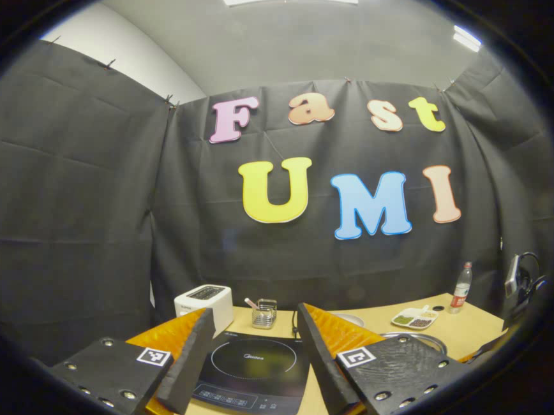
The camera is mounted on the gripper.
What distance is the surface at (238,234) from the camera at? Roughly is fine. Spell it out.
ninety-six centimetres
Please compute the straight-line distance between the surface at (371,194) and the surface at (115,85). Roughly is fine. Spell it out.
one hundred fifty-nine centimetres
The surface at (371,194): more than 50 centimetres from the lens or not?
yes
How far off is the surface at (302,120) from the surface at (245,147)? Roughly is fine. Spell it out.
thirty-six centimetres
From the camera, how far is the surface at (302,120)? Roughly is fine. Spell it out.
one hundred one centimetres
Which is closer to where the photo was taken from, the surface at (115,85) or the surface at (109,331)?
the surface at (109,331)
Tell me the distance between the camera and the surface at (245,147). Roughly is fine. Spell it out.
one hundred four centimetres
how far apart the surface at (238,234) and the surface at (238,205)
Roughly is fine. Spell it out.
sixteen centimetres
